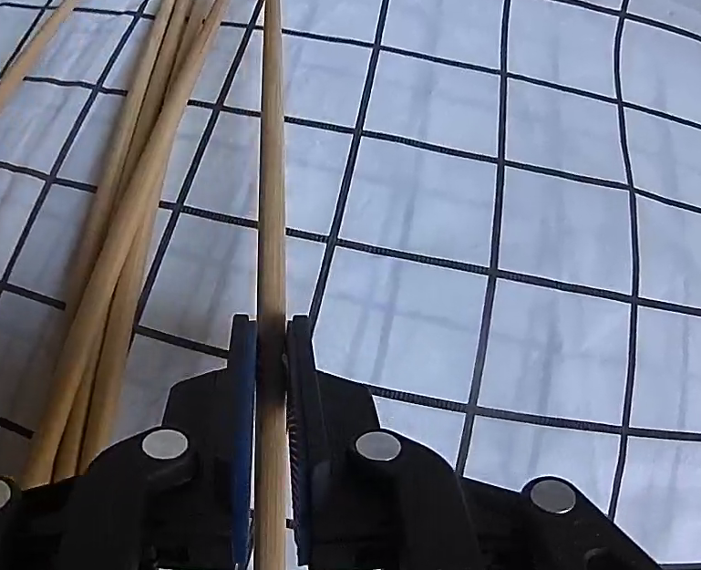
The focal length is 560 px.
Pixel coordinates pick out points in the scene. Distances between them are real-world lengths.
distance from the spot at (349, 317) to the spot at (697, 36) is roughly 17.4 centimeters
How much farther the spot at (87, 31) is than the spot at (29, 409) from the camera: 4.9 centimeters.
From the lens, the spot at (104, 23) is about 18.7 centimeters away.
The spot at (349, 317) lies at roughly 15.2 centimeters from the camera.
